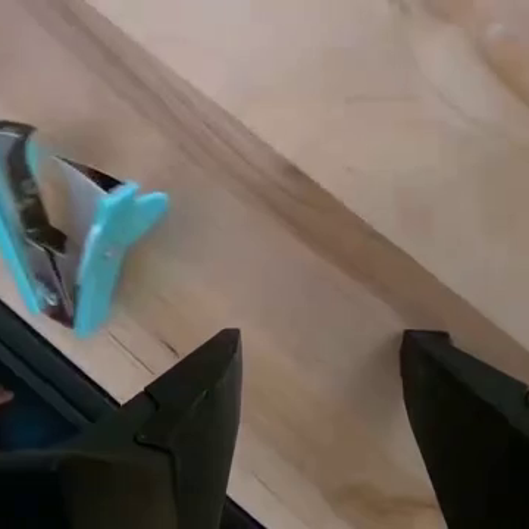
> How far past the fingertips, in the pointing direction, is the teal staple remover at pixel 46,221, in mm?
20 millimeters
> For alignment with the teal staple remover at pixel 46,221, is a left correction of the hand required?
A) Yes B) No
A
